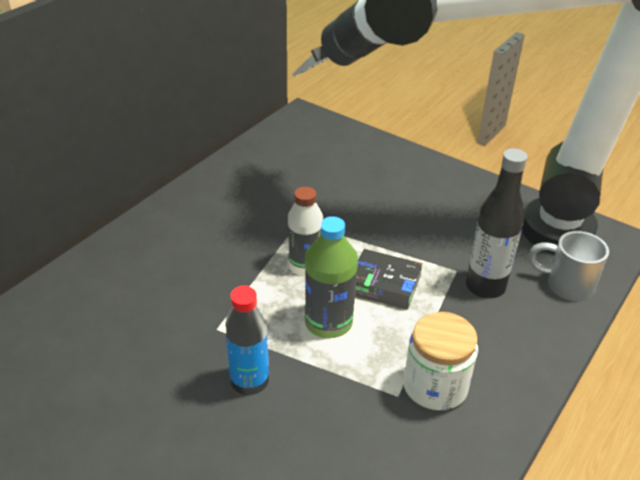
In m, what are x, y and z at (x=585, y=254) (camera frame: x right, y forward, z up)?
(0.394, 1.106, -0.022)

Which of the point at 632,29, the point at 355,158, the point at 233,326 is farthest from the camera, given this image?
the point at 355,158

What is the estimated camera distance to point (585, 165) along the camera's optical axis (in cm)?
107.6

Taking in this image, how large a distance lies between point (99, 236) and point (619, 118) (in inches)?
31.12

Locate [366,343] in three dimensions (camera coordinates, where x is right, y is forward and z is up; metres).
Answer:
(0.063, 1.016, -0.141)

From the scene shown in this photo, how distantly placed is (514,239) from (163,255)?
52.2cm

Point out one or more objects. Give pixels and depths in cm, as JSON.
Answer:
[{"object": "box", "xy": [387, 278], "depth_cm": 107.3}, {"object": "bottle", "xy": [330, 281], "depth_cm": 95.1}]

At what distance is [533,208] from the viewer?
1194 mm

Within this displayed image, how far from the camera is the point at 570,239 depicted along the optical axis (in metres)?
1.093

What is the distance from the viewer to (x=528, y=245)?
117.9 cm

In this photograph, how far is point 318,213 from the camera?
3.480ft

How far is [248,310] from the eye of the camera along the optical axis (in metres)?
0.862

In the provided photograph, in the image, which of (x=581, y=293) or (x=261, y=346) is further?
(x=581, y=293)

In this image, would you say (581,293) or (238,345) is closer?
(238,345)

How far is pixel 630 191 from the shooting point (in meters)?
2.643

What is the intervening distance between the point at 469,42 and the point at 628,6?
2.679 m

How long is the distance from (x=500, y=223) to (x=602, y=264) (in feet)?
0.571

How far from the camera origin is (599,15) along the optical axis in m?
3.781
